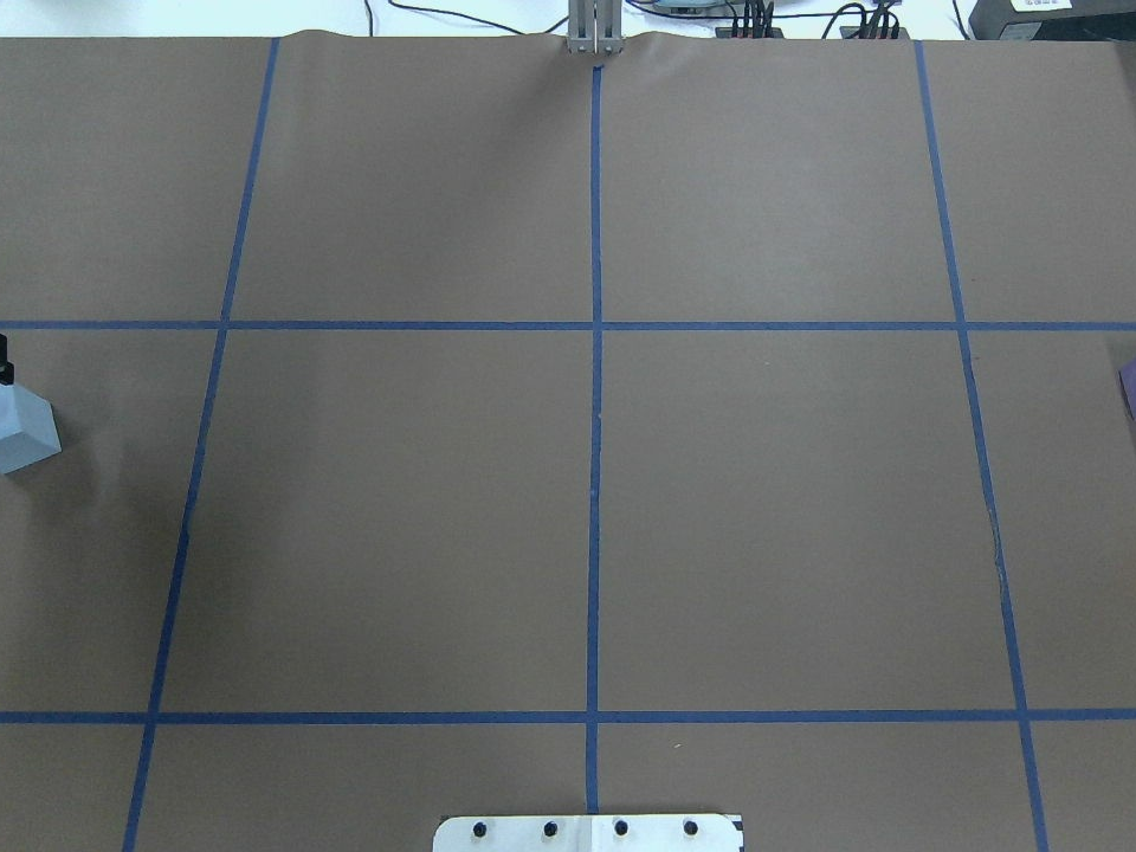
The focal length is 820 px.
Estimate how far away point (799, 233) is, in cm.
94.5
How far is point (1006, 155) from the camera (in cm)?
98.7
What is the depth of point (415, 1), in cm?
120.4
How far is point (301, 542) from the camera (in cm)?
81.4
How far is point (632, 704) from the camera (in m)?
0.764
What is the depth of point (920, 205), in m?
0.968
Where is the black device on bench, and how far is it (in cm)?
(1131, 20), 113.3 cm
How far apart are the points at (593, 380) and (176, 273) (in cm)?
48.5
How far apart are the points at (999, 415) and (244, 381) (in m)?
0.800
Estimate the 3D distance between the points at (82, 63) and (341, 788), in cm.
93.0
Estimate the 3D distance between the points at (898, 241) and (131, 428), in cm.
86.1
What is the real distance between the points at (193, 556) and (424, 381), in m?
0.282
